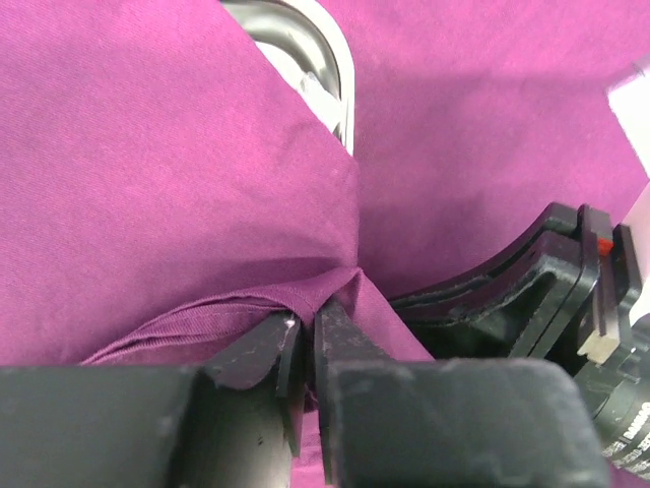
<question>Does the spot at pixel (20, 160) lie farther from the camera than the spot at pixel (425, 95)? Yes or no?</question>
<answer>no</answer>
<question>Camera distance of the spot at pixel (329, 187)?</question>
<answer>about 5.8 in</answer>
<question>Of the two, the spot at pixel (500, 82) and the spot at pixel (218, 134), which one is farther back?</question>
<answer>the spot at pixel (500, 82)</answer>
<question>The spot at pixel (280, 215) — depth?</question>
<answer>about 5.7 in</answer>
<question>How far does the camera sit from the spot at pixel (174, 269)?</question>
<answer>about 5.6 in</answer>
